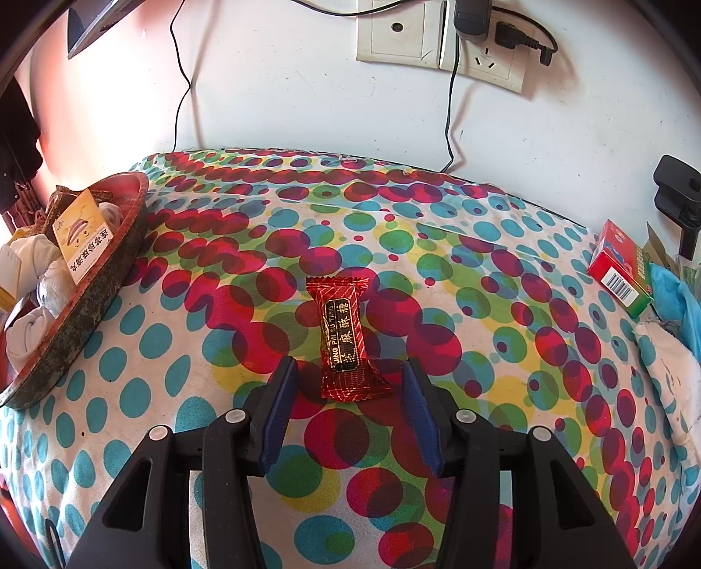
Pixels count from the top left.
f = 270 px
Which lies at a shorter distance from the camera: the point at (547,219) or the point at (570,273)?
point at (570,273)
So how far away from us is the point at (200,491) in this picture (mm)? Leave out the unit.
84
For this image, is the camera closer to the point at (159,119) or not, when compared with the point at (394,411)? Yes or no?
no
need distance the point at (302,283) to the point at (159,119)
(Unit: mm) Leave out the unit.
450
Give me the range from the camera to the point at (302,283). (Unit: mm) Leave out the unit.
162
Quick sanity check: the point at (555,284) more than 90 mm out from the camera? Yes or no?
yes
